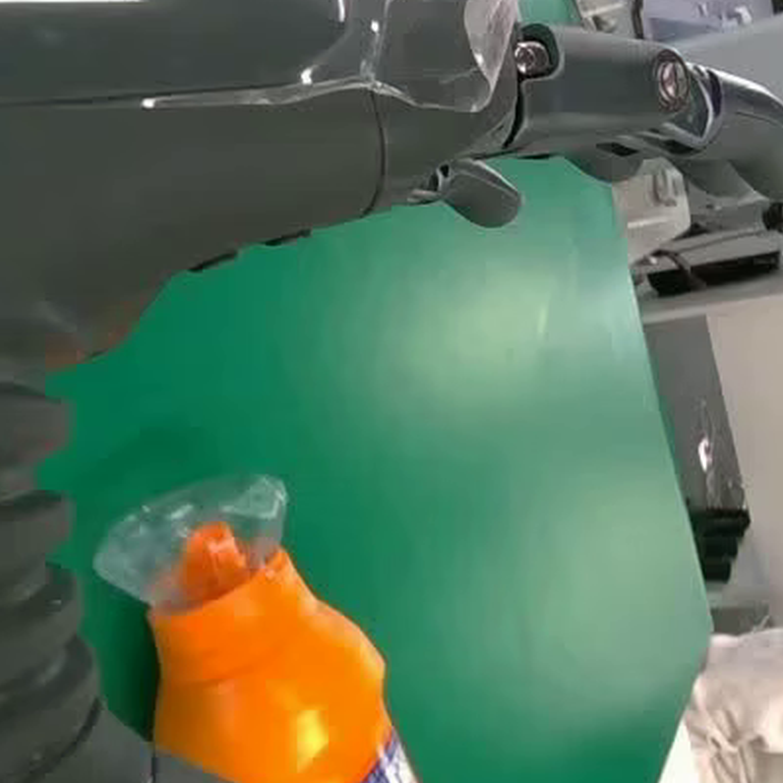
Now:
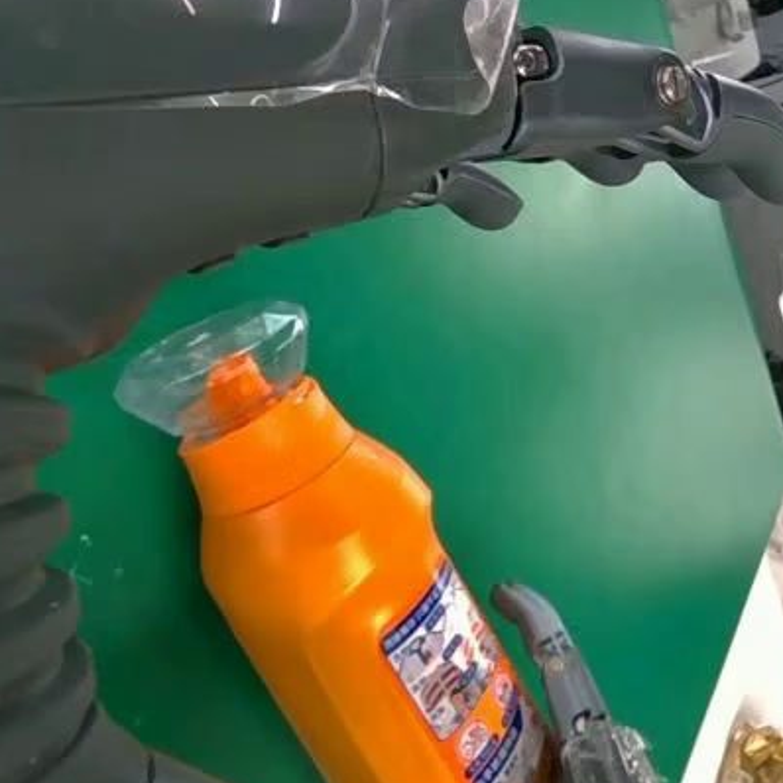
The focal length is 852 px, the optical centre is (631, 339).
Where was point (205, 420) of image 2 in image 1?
[177, 590]
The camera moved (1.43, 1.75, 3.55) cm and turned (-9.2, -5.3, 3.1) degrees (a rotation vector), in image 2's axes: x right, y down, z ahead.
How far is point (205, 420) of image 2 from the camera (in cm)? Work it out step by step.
In image 1: (177, 590)
Lens distortion: small
Without the rotation = (177, 590) rotated by (9.2, 5.3, -3.1) degrees = (296, 460)
Disparity in x = 296 - 205 = 91 px
Pixels from centre = 296 - 631 = -335 px
Depth = (focal length × move right - pixels from centre × move ahead) / disparity = (852 × 1.43 - (-335) × 3.55) / 91 = (1218.36 - (-1189.25)) / 91 = 2407.61 / 91 = 26.5 cm
